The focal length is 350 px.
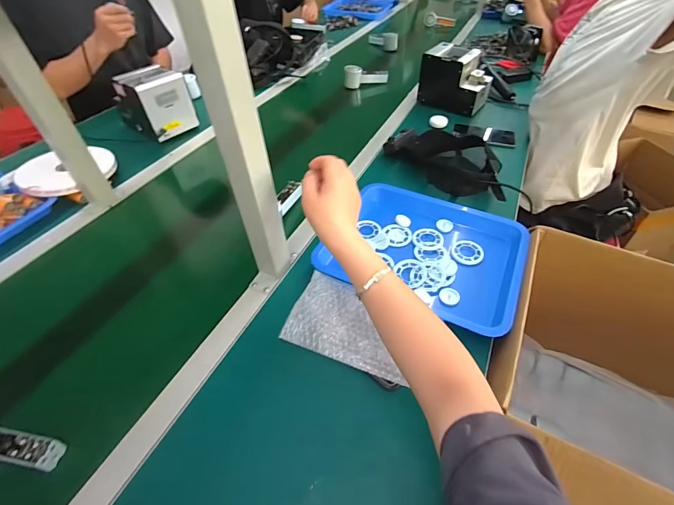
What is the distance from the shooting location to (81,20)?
89.0 centimetres

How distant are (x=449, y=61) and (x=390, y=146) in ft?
1.068

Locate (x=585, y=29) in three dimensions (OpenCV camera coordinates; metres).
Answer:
(0.550, -0.493, 0.712)

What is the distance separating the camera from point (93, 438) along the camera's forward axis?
0.599 metres

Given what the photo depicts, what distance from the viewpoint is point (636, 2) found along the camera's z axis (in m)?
0.605

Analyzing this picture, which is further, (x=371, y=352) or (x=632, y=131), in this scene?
(x=632, y=131)

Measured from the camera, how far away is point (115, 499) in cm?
42.5

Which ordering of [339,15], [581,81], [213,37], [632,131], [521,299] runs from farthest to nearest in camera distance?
1. [339,15]
2. [632,131]
3. [581,81]
4. [521,299]
5. [213,37]

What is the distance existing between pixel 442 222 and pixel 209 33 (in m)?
0.492

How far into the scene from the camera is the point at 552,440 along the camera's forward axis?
0.398 meters

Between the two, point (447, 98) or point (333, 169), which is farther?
point (447, 98)

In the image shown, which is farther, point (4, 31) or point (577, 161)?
point (577, 161)

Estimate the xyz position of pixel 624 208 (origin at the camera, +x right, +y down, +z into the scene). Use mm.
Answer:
(692, -107, 793)

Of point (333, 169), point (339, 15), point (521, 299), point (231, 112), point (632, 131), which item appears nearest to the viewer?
point (231, 112)

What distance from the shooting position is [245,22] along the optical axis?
1.263 meters

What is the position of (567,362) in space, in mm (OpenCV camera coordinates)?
(541, 255, 800)

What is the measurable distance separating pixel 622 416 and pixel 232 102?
0.929 metres

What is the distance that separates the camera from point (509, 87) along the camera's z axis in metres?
1.021

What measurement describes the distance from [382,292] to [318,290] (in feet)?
0.576

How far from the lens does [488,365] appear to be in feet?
1.615

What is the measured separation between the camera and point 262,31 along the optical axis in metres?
1.234

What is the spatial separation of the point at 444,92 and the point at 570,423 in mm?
878

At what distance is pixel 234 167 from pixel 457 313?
38.6 cm
